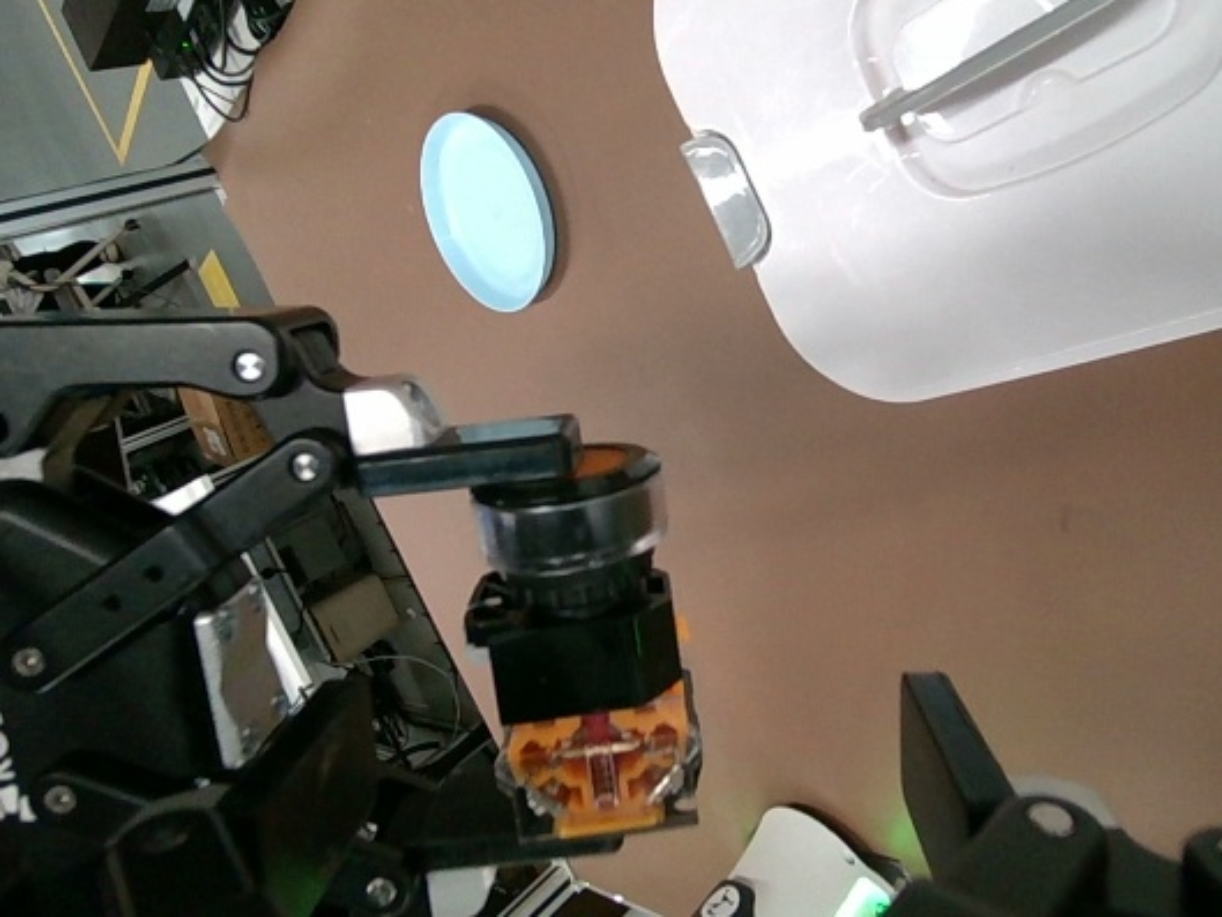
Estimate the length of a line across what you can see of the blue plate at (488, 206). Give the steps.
True span ~ 18.3 cm
Edges: (455, 114), (520, 307)
Span in the image = sqrt((520 - 455)**2 + (307 - 114)**2) = 204 px
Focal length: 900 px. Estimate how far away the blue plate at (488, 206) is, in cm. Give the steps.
Depth = focal length * true span / span in the image = 900 * 18.3 / 204 = 80.7 cm
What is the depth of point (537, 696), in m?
0.201
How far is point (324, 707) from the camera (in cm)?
13.5
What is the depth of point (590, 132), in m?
0.709
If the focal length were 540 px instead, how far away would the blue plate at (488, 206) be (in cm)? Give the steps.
Depth = focal length * true span / span in the image = 540 * 18.3 / 204 = 48.4 cm
